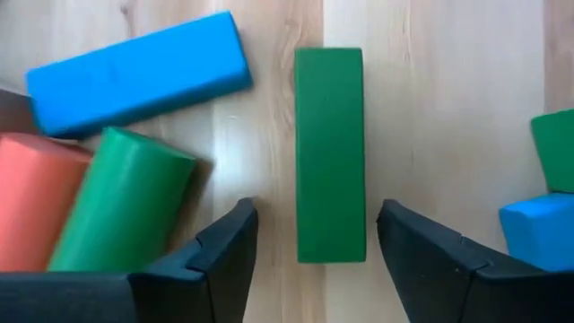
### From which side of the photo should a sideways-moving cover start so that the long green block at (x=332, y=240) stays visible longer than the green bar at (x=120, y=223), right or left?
left

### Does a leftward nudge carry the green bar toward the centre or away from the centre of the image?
away from the centre

